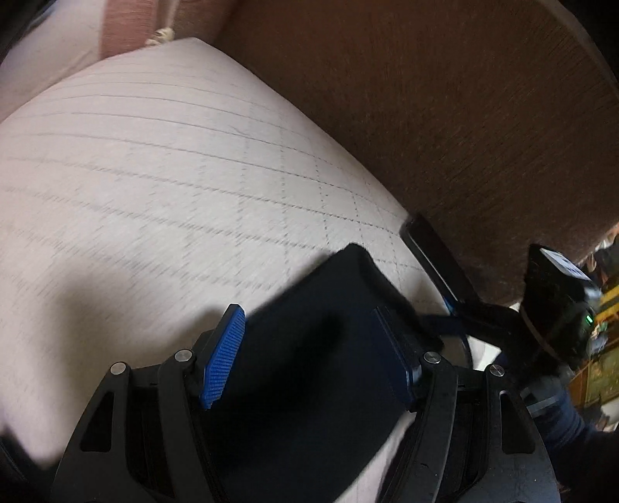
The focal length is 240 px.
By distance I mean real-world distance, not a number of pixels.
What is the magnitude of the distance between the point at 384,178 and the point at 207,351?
28.4cm

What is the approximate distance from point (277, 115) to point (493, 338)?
13.81 inches

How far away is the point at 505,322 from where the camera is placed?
0.152 m

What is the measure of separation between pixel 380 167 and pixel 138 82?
1.146ft

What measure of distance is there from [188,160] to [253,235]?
0.095 m

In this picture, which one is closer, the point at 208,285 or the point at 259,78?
the point at 208,285

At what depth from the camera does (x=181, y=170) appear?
17.8 cm

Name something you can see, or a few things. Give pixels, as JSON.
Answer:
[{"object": "pants", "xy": [310, 368]}]

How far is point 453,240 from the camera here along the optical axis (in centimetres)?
27.5

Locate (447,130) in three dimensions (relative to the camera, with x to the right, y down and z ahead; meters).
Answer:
(0.163, -0.141, 0.214)

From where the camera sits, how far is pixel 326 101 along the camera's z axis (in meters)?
0.281

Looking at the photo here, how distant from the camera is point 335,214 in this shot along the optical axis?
9.23 inches

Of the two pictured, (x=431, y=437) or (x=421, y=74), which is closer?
(x=431, y=437)

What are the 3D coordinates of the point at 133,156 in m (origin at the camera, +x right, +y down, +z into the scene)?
(-0.156, -0.087, 0.160)

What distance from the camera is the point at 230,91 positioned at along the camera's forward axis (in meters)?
0.255

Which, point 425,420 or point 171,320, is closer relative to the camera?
point 425,420

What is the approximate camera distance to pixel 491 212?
0.226 metres

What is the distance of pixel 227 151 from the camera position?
0.208 metres
